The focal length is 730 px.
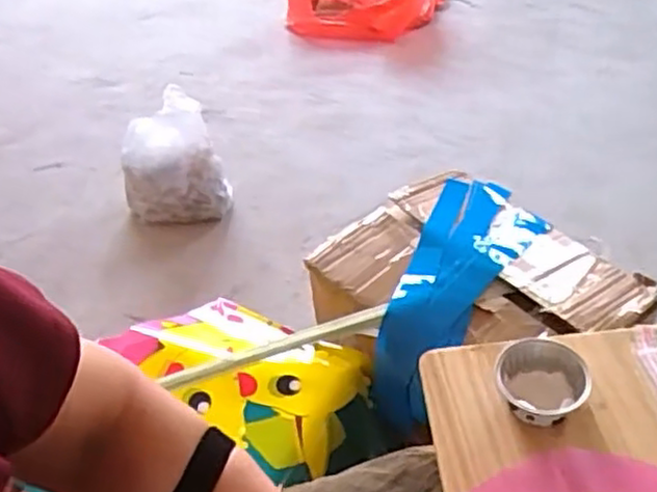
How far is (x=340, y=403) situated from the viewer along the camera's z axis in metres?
1.01

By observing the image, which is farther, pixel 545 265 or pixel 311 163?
pixel 311 163

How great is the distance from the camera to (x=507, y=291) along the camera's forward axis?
1.03 metres

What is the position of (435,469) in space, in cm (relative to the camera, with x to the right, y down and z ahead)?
(9.8, 20.6, 67.2)

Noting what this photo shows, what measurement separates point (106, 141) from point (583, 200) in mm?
1313

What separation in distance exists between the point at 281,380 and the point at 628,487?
0.54 m

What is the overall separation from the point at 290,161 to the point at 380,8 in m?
0.73

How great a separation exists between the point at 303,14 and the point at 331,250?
5.279 ft

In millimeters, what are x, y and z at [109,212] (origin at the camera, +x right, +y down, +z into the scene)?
(-557, -86, 1878)

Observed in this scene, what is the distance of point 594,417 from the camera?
0.67 metres

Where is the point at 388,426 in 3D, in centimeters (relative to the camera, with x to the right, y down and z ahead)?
(8.6, 25.9, 105.3)

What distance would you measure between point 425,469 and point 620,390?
19.7 centimetres

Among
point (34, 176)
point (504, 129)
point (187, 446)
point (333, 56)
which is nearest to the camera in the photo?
point (187, 446)

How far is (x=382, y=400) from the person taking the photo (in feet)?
3.46

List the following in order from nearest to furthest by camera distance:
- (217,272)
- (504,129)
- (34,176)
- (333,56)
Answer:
1. (217,272)
2. (504,129)
3. (34,176)
4. (333,56)

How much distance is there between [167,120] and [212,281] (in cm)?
38.9

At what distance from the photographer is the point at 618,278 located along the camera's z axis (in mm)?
1053

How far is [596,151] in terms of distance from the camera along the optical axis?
178.4 centimetres

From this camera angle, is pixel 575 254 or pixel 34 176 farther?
pixel 34 176

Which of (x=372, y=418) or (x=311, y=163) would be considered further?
(x=311, y=163)

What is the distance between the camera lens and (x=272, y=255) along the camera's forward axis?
1654mm

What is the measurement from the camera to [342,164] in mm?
1925

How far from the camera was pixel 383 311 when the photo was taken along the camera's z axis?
39.16 inches
